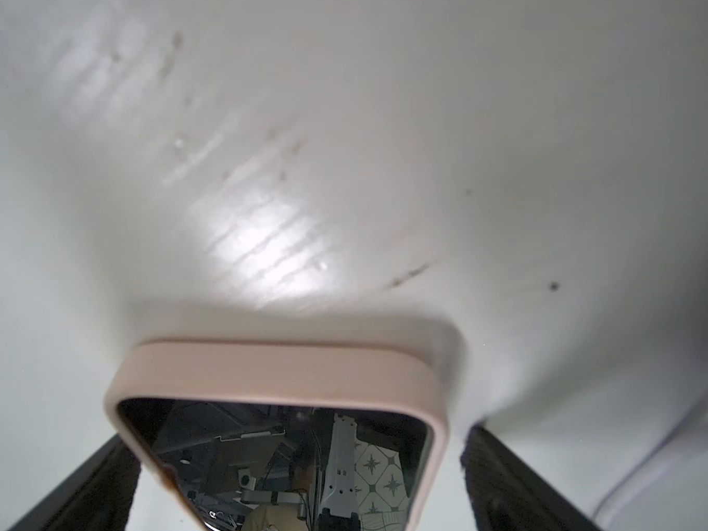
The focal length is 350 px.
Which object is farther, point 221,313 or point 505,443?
point 505,443

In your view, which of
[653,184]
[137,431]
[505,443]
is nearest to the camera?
[653,184]

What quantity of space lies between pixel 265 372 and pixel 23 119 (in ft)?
0.182

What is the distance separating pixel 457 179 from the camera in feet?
0.169

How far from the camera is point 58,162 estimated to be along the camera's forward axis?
0.149 ft

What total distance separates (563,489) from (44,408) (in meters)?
0.160

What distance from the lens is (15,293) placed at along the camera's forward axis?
0.063m

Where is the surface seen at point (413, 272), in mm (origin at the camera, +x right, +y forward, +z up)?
(10, 62, -1)

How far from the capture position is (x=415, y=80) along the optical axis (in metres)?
0.043

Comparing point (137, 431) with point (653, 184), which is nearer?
point (653, 184)

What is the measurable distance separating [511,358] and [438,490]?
0.229 ft

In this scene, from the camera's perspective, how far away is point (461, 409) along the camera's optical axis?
9.1cm

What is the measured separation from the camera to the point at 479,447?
0.314 ft

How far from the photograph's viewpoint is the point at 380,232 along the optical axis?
5.7cm

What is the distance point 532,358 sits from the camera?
0.078 metres

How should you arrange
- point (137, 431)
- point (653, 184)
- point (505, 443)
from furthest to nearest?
point (505, 443)
point (137, 431)
point (653, 184)

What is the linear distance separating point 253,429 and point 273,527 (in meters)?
0.037

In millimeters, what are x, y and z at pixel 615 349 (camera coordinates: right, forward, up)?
(49, 77, -15)

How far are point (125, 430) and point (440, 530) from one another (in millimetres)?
132

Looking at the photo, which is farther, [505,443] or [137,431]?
[505,443]

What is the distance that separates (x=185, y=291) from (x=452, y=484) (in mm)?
105

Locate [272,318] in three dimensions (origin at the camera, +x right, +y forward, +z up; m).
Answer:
(-0.017, 0.069, -0.010)

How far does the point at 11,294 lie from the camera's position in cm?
6.3
